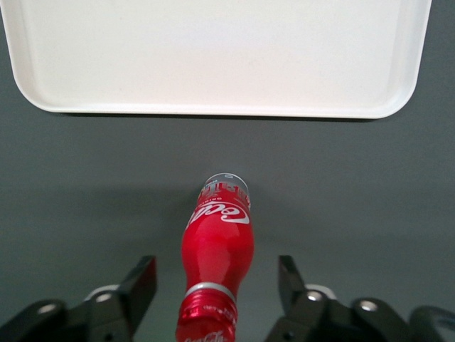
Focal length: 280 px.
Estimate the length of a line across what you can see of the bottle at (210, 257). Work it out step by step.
Actual size ≈ 4.3 cm
Edge pixels: (182, 256), (251, 260)
Size in the image = √((251 − 182)² + (260 − 256)²) = 69 px
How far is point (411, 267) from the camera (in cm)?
31.9
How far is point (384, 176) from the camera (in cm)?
29.0
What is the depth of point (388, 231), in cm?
30.7
